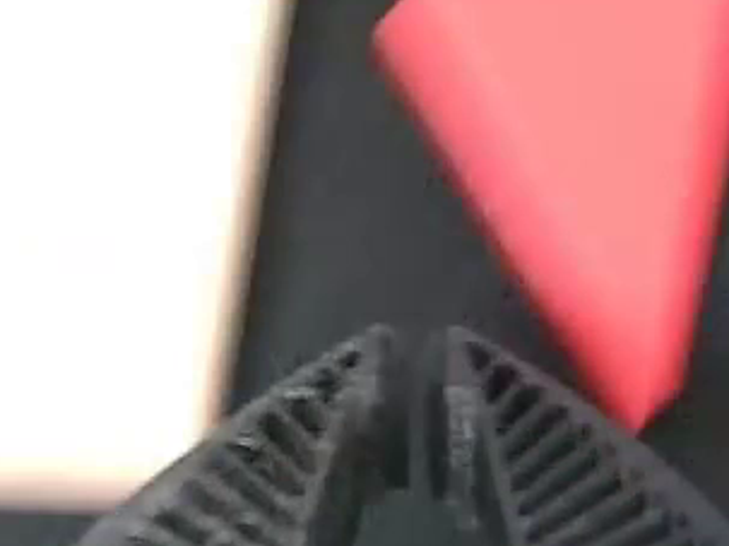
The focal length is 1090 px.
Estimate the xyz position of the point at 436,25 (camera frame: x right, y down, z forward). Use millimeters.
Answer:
(10, -35, 151)

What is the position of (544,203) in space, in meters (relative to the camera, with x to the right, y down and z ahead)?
(0.024, -0.009, 0.147)

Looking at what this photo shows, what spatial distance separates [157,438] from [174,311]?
0.055 ft

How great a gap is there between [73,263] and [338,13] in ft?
0.167

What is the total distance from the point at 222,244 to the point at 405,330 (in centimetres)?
2.8

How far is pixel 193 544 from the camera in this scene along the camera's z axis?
9.9cm

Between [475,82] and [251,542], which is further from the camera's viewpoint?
[475,82]

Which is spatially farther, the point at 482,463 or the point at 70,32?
the point at 70,32

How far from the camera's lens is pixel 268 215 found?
0.155 meters

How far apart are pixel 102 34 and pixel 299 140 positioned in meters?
0.031

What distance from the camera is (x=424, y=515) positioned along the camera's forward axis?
0.482 ft

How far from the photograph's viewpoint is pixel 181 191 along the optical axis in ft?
0.503

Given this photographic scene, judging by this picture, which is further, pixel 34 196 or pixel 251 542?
pixel 34 196

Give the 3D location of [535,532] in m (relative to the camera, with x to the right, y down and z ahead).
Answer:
(0.015, 0.023, 0.097)

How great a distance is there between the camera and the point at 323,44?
6.25 inches

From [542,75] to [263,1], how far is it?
0.136 feet

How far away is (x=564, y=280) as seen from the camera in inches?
5.81

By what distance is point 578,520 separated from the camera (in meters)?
0.097

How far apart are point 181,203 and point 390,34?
3.8 centimetres

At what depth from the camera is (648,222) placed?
0.477 ft

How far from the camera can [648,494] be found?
0.098m
